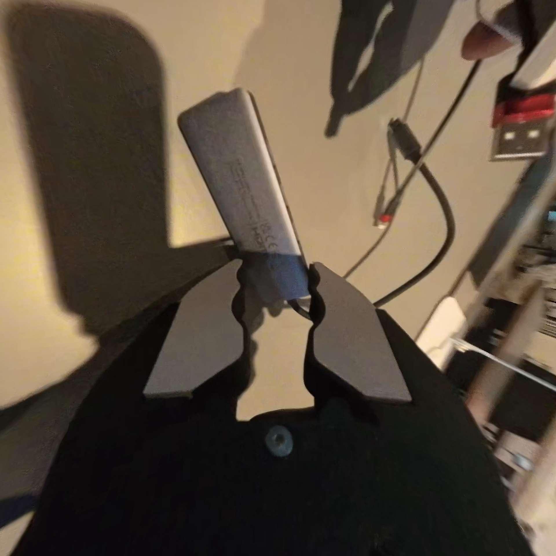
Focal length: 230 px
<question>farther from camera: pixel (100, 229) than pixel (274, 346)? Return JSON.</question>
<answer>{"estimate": false}</answer>
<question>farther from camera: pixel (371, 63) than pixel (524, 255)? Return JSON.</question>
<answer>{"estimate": false}</answer>
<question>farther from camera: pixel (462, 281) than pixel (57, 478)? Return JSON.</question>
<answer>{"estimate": true}</answer>
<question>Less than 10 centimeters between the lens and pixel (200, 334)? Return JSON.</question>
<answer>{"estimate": true}</answer>
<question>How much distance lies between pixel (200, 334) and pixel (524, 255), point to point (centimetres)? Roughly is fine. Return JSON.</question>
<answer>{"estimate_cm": 499}</answer>
